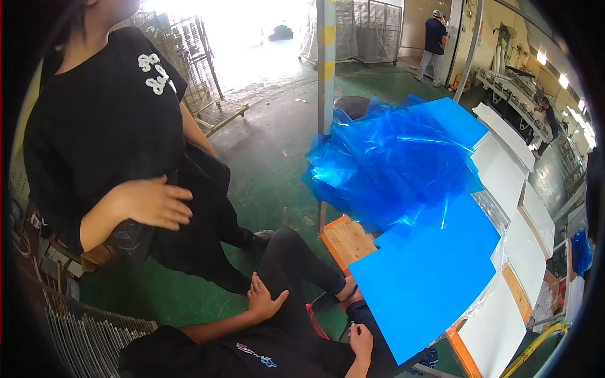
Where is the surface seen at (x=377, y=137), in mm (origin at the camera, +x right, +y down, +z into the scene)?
(184, -145, 449)

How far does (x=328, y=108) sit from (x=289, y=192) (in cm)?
102.9

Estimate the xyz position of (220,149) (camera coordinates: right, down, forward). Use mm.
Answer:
(-864, -458, 1796)

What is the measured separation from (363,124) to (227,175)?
421 mm

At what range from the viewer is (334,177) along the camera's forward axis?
0.44 metres

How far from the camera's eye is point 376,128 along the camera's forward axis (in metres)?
0.47

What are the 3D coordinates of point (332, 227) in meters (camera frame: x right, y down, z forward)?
(0.161, 0.194, 1.115)

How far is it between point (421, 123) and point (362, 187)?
28.1 cm

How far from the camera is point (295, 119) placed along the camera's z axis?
192.0 cm

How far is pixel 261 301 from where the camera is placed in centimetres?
47.2

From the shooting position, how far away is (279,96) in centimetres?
229.1

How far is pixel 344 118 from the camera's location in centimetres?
51.8

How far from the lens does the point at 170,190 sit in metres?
0.28

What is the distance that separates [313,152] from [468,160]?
441 mm

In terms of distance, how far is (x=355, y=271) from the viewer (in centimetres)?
34.1

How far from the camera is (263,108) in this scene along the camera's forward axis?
2.13 metres

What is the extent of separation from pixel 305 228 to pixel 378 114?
3.043ft
